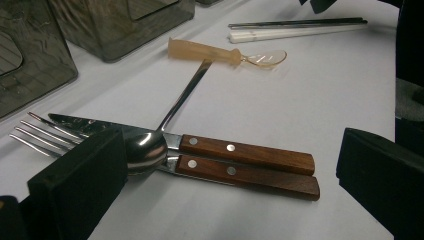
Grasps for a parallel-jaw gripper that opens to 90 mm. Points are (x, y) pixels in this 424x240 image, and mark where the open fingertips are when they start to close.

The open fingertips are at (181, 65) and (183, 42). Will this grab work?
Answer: Yes

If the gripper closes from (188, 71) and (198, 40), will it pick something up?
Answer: Yes

